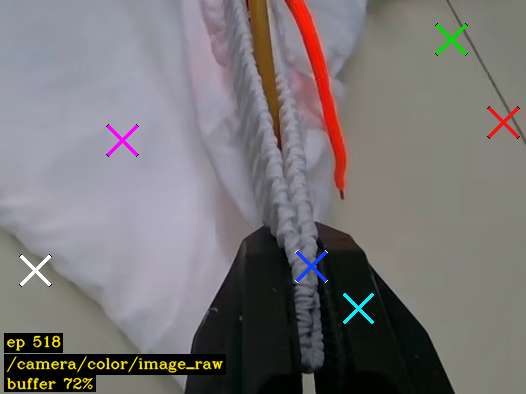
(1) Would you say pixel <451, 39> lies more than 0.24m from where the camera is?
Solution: Yep
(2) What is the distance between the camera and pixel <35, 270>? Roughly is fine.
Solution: 0.19m
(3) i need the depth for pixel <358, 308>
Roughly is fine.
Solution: 0.07m
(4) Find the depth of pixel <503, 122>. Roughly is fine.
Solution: 0.31m
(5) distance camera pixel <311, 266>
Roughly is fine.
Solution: 0.07m
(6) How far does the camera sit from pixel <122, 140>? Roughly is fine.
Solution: 0.20m
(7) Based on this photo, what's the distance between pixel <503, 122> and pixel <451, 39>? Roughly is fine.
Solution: 0.07m
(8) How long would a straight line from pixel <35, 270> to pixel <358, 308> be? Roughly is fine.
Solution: 0.16m
